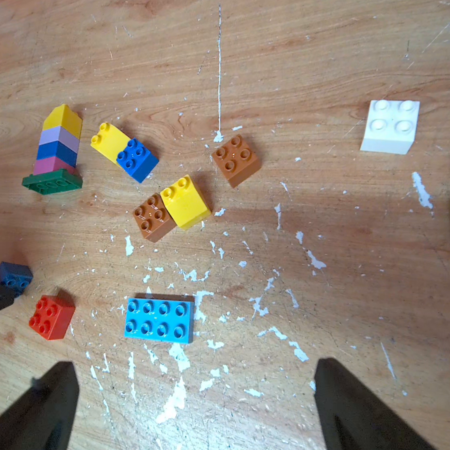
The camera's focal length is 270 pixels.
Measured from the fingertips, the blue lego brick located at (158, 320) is 15.3 centimeters away.
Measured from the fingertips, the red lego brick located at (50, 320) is 23.3 centimeters away.
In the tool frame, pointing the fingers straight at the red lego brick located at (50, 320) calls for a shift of 14.6 centimeters to the left and 11.9 centimeters down.
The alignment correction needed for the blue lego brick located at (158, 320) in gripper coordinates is 3.3 centimeters to the left and 9.4 centimeters down.
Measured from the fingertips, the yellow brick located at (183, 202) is 16.6 centimeters away.
